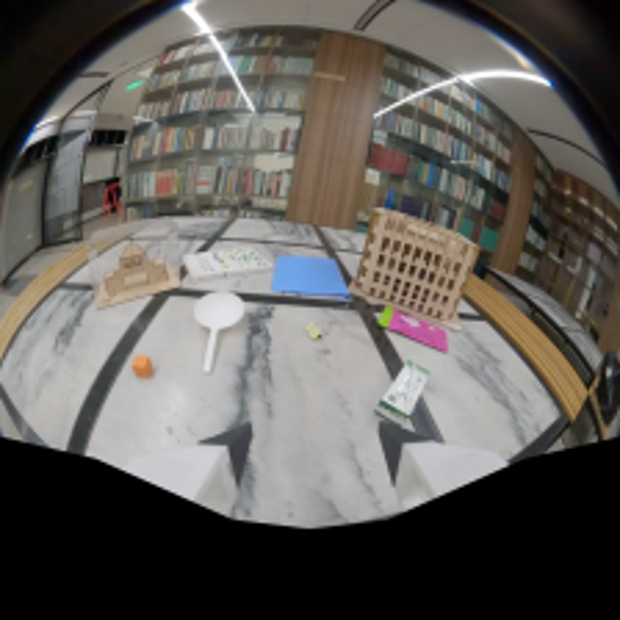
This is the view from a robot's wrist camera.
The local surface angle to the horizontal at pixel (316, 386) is 0°.
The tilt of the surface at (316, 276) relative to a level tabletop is 3°.
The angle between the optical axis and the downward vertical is 60°.
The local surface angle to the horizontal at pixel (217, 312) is 15°.
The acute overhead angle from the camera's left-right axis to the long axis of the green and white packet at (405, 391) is 51°.
